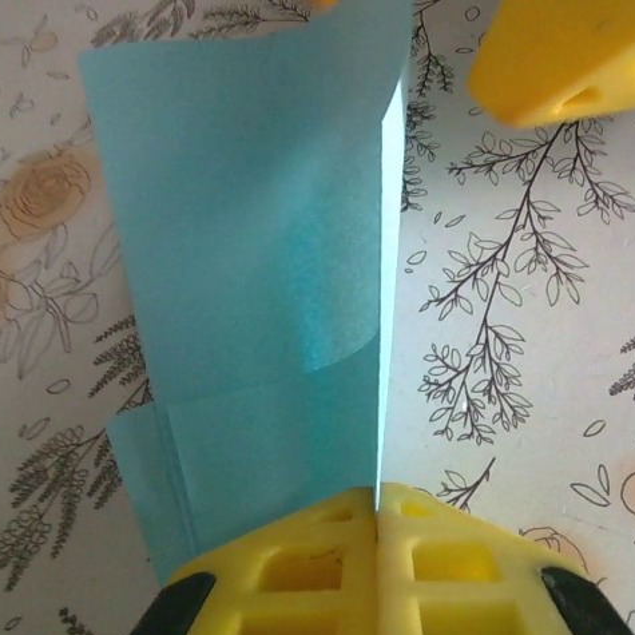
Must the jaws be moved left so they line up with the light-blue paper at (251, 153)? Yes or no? Yes.
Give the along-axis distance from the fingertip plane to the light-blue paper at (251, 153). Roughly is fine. Roughly 77 mm.
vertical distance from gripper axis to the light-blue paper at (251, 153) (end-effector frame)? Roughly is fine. Up 51 mm.
